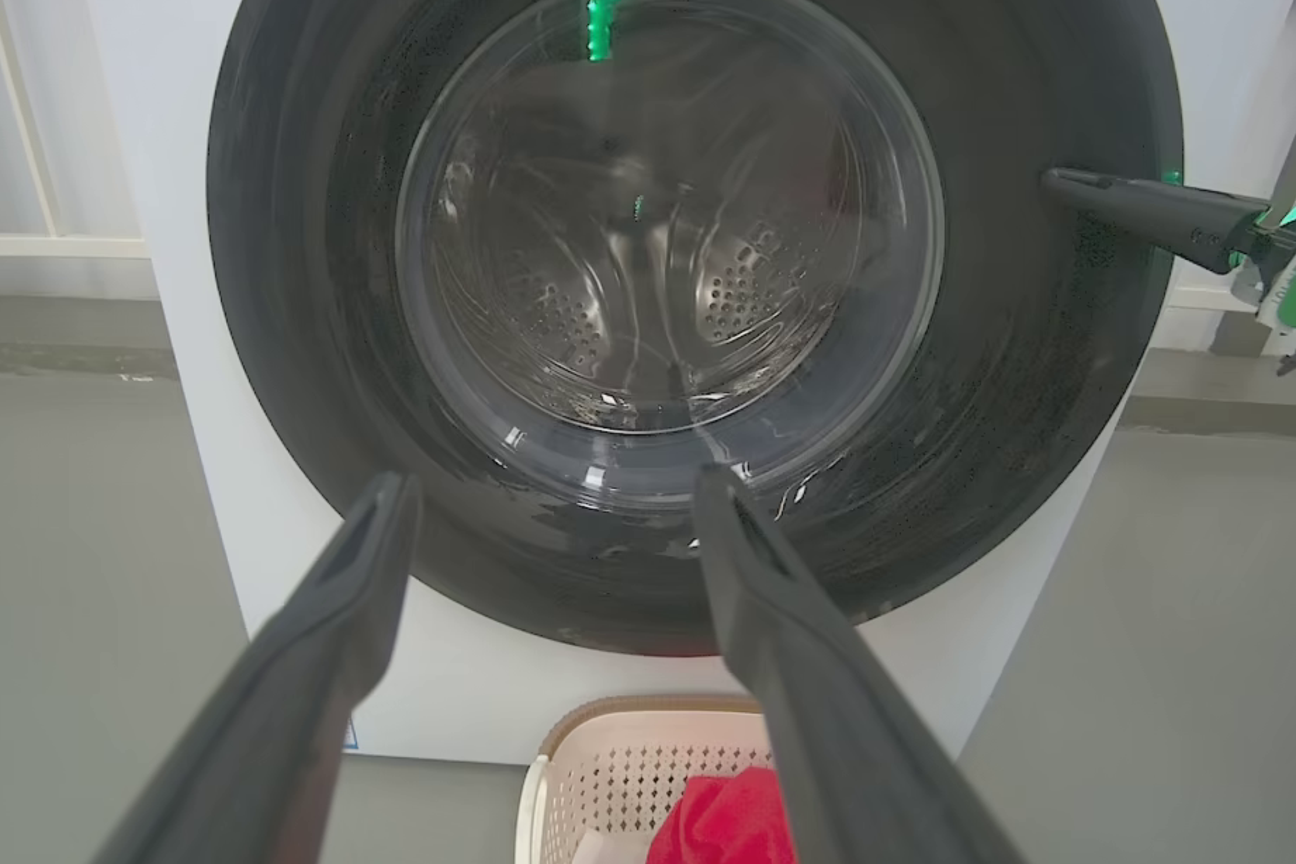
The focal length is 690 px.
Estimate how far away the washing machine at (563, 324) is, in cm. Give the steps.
Physical size ≈ 53.7 cm
Opposite edges: (170, 324), (1153, 324)
Size in pixels = 1153 - 170 = 983 px
Distance = focal length × physical size / size in pixels = 690 × 53.7 / 983 = 37.7 cm
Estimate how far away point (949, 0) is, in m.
0.292
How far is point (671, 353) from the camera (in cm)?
43.6
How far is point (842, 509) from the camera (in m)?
0.408
